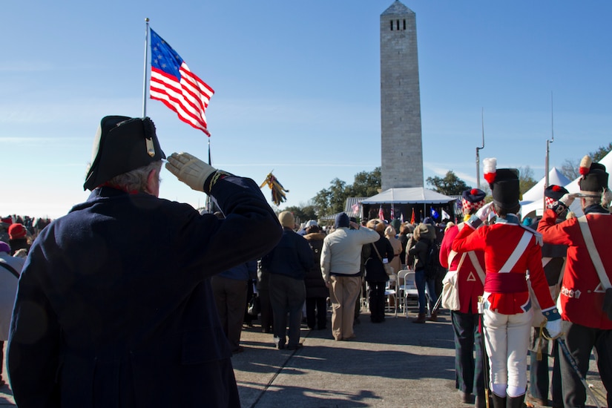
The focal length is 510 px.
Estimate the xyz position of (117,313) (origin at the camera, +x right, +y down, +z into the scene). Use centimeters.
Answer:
(-64, 37, 173)

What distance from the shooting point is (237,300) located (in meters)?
7.36

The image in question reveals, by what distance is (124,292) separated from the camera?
1.72m

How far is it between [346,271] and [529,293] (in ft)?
14.0

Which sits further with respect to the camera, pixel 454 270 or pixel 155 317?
pixel 454 270

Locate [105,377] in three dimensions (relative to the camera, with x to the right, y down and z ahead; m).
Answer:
(-0.67, 0.58, 1.71)

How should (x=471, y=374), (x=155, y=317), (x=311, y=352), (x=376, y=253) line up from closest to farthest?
(x=155, y=317) → (x=471, y=374) → (x=311, y=352) → (x=376, y=253)

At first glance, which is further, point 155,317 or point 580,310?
point 580,310

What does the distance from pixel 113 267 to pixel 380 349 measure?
638 centimetres

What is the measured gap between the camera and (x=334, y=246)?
825 cm

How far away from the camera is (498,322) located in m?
4.09

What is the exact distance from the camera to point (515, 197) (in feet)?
13.8

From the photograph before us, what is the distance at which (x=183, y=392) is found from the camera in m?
1.75

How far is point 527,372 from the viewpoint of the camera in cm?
624

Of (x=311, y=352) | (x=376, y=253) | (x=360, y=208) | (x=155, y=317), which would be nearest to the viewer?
(x=155, y=317)

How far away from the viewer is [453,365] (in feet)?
21.4

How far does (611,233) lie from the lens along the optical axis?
427 centimetres

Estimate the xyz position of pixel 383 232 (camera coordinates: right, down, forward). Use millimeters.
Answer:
(1612, 591, 10625)

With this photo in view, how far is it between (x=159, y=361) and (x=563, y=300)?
3844mm

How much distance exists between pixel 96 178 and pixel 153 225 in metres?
0.30

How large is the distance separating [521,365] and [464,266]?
1.27m

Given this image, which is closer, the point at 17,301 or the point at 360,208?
the point at 17,301

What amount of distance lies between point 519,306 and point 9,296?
5050mm
